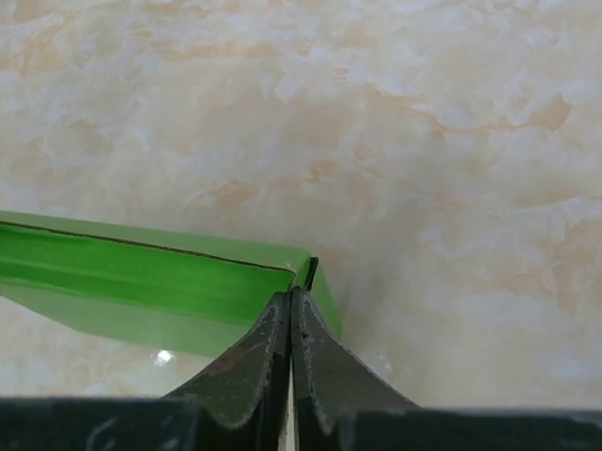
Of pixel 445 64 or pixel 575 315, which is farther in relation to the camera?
pixel 445 64

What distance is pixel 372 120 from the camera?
0.859 ft

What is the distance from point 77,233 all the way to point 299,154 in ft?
0.410

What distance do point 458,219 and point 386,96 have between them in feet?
0.250

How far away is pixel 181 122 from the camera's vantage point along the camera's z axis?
29.3cm

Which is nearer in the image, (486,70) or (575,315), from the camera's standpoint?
(575,315)

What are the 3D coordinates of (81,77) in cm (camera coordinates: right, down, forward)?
(-14.1, -9.5, 32.7)

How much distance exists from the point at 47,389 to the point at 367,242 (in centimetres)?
17.7

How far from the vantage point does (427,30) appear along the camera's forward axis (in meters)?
0.273

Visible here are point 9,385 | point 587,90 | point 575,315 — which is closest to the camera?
point 575,315

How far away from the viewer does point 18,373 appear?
10.33 inches

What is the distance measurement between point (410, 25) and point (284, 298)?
0.658 feet

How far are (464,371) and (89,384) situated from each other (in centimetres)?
17.9

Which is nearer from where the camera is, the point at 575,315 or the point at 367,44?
the point at 575,315

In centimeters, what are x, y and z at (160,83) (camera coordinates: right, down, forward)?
(-8.4, -8.5, 30.7)

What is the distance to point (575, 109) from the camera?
237mm

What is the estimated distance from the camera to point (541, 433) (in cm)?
3.2

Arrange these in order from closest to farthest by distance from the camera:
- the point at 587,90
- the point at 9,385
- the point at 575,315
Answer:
the point at 575,315 → the point at 587,90 → the point at 9,385

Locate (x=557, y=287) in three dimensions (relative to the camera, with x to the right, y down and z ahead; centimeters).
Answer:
(10.8, 2.6, 21.2)

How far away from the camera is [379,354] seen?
221 mm

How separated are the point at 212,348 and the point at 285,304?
85 mm

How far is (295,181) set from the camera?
261mm

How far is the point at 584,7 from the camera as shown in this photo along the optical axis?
10.01 inches
